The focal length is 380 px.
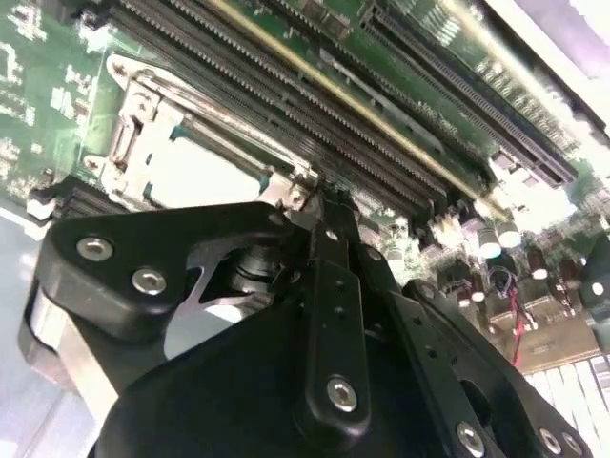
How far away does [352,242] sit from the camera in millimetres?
128

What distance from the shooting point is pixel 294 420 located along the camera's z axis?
0.200 ft

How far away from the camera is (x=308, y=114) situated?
13.4cm

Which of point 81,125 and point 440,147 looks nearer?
point 440,147

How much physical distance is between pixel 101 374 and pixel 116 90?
0.116 meters

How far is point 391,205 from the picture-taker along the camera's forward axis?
0.158 meters

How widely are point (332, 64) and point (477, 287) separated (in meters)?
0.124

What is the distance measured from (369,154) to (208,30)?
0.225ft

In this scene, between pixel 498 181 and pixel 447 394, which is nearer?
pixel 447 394

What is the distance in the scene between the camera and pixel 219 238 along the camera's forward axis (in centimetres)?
9.2

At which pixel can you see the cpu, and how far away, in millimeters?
(205, 176), 156 millimeters

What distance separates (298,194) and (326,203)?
0.019 metres

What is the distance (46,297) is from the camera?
6.9 cm

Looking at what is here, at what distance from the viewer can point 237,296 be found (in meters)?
0.107

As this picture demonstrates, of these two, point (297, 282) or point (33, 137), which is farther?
point (33, 137)

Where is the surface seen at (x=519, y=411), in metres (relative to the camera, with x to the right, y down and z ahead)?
(0.047, 0.040, 0.080)

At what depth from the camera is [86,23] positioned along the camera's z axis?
0.365 feet

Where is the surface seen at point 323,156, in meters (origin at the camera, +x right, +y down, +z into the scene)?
(0.008, -0.027, 0.146)
